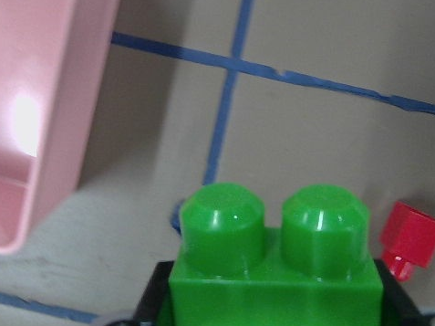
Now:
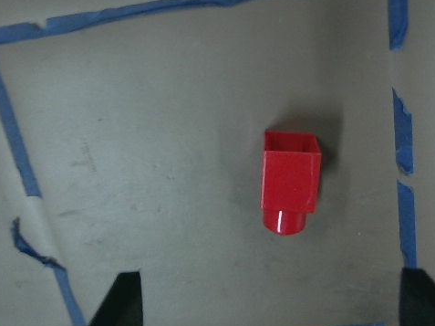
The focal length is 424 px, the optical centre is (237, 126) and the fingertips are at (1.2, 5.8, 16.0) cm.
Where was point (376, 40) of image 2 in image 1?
out of view
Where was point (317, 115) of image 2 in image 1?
out of view
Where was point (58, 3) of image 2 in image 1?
[298, 64]
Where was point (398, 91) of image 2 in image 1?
out of view
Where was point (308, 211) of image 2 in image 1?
[422, 265]
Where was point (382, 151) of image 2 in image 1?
out of view
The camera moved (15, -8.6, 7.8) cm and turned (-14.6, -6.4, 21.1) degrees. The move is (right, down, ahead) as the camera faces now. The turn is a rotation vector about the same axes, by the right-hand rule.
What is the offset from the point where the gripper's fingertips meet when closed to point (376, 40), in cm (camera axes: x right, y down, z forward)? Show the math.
Same point in image 1: out of view, so can't triangulate
Depth by eye: about 23.4 cm
Right of the camera = (x - centre x) * depth / focal length = (376 - 237) * 23.4 / 424 = 7.7 cm
Down from the camera = (y - centre y) * depth / focal length = (40 - 126) * 23.4 / 424 = -4.7 cm
Offset = (right, down, depth) - fingertips = (7.7, -4.7, 23.4) - (1.2, 5.8, 16.0) = (6.5, -10.5, 7.4) cm
Is that point where the fingertips would close? no
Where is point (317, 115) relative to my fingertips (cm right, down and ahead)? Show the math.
Same point in image 1: out of view, so can't triangulate
Depth by eye: about 25.1 cm
Right of the camera = (x - centre x) * depth / focal length = (317 - 237) * 25.1 / 424 = 4.7 cm
Down from the camera = (y - centre y) * depth / focal length = (115 - 126) * 25.1 / 424 = -0.7 cm
Offset = (right, down, depth) - fingertips = (4.7, -0.7, 25.1) - (1.2, 5.8, 16.0) = (3.5, -6.5, 9.1) cm
Is that point where the fingertips would close? no
